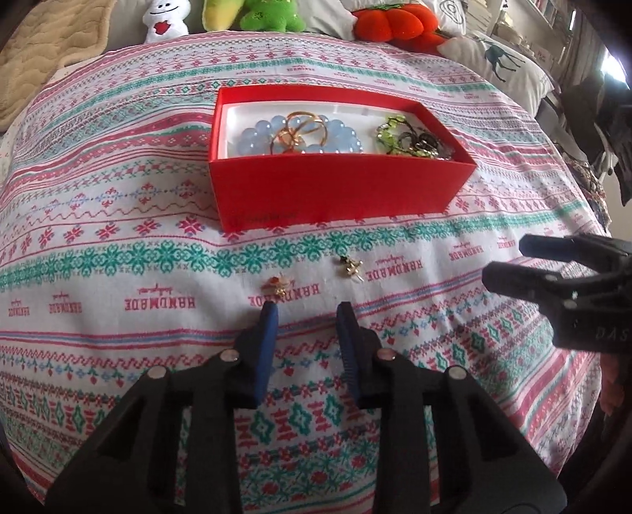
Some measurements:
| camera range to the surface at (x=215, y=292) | 12cm |
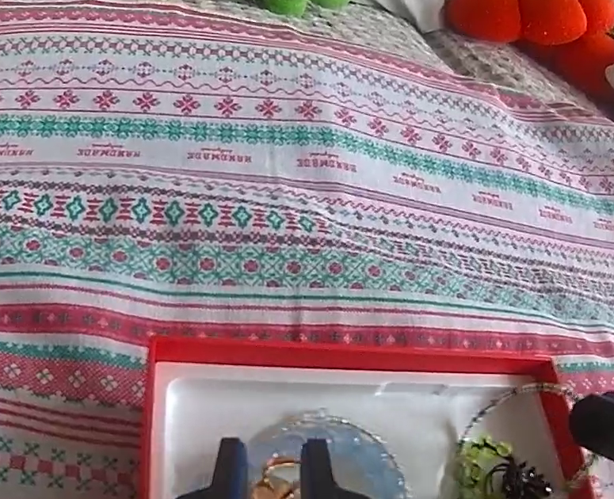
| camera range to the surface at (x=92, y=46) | 33cm |
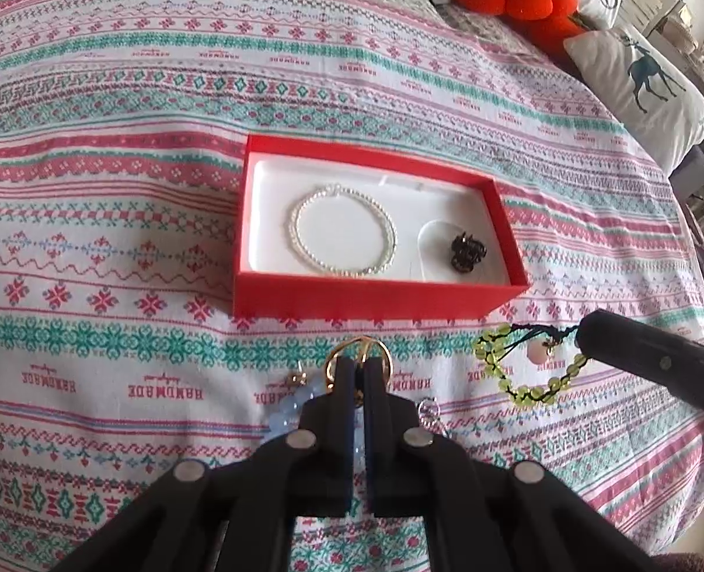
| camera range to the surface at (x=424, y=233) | 24cm |
